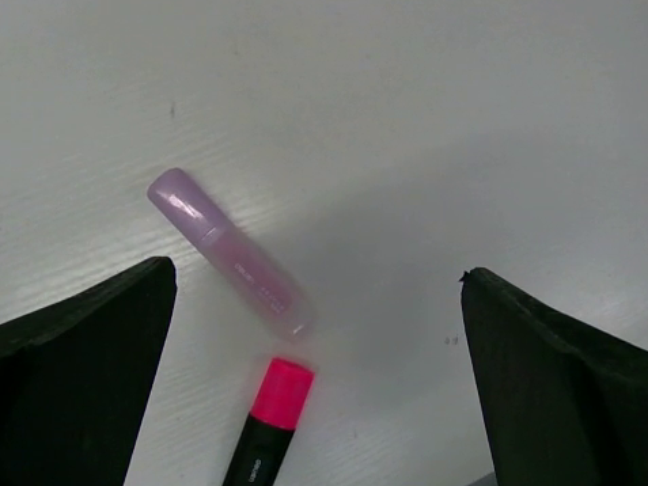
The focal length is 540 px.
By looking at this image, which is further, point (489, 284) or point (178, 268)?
point (178, 268)

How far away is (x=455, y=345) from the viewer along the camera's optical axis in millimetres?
323

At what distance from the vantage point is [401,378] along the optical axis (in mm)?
318

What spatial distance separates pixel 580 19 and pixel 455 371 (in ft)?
0.79

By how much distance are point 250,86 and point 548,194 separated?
0.642 ft

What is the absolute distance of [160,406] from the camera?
0.981ft

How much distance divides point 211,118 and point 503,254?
19.3 centimetres

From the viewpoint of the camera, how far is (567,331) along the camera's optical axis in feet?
0.31

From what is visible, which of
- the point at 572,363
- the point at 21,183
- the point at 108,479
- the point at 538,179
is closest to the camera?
the point at 572,363

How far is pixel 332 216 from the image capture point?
0.31 meters

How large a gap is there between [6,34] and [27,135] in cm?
5.7

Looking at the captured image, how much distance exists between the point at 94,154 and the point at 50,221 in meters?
0.04

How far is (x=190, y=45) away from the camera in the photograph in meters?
0.30

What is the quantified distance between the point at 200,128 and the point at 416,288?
0.16 meters

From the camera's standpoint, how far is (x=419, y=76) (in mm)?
322

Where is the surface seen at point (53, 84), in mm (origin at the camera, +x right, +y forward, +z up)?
(-150, 293, 88)

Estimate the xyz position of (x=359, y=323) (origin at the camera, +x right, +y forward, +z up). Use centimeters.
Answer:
(2.1, 31.5, -4.7)

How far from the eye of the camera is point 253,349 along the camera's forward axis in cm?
30.6

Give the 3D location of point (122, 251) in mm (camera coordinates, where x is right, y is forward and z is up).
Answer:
(-111, 297, -5)

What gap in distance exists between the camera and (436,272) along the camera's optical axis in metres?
0.32

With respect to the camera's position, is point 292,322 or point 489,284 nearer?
point 489,284

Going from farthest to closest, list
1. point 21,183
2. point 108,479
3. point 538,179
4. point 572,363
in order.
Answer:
point 538,179 → point 21,183 → point 108,479 → point 572,363

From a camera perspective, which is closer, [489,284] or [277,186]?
[489,284]
